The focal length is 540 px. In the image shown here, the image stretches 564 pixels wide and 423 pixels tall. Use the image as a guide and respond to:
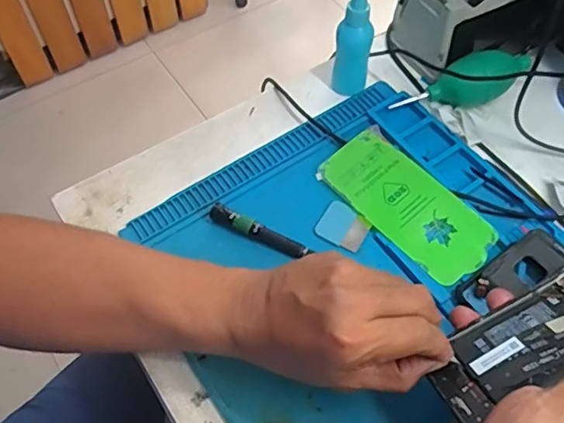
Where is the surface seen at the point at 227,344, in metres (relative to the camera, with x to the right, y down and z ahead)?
(-0.036, 0.089, 0.359)

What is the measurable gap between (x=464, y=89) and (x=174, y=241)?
1.034 feet

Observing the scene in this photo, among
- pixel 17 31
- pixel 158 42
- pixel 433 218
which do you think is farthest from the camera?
pixel 158 42

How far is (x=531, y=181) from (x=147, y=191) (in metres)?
0.358

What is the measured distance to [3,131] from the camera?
1555 mm

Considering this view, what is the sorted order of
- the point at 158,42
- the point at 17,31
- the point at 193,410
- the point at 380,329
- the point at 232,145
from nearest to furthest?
the point at 380,329, the point at 193,410, the point at 232,145, the point at 17,31, the point at 158,42

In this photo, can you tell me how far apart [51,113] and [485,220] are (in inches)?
56.60

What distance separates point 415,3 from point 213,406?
0.424 metres

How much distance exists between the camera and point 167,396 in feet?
1.316

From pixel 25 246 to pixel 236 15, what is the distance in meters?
1.546

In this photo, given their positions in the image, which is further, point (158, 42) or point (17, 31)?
point (158, 42)

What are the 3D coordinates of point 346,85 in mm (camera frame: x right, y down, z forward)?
(66, -128, 548)

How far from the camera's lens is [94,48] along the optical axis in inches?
64.27

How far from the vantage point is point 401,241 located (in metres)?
0.461

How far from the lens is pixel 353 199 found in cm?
48.5

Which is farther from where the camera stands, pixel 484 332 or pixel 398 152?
pixel 398 152

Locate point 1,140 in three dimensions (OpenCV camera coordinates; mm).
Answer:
(-808, -205, 1551)

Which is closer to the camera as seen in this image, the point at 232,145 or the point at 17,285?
the point at 17,285

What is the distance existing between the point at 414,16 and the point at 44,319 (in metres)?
0.445

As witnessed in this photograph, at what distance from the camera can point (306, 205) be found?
1.582 ft

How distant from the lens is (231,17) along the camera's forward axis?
1.756 metres

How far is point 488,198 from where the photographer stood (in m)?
0.489

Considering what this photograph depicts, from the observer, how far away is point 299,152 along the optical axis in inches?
20.30
